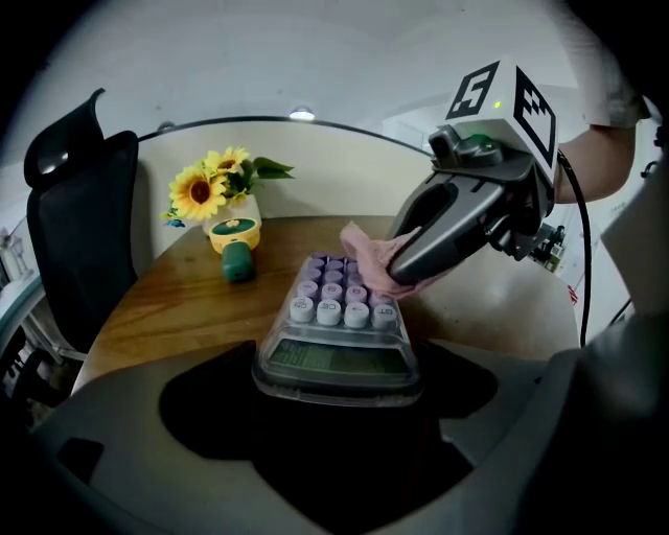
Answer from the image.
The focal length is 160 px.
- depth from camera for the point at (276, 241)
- approximately 276 mm
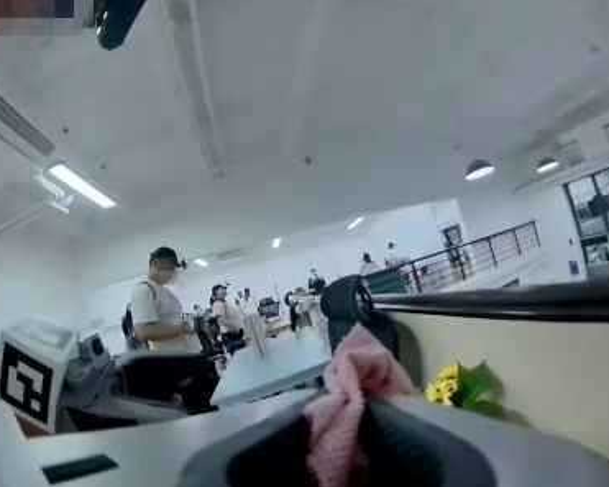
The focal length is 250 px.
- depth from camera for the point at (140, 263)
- approximately 3875 mm
